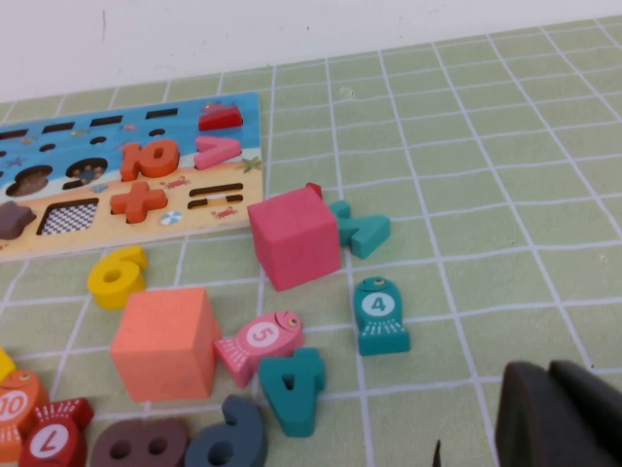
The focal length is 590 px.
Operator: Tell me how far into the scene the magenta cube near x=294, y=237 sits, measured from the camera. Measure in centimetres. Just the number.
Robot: 29.4
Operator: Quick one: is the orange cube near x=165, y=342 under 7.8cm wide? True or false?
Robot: true
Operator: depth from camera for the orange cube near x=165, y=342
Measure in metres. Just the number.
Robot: 0.250
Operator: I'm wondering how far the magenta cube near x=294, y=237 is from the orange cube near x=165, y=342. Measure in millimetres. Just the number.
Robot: 83
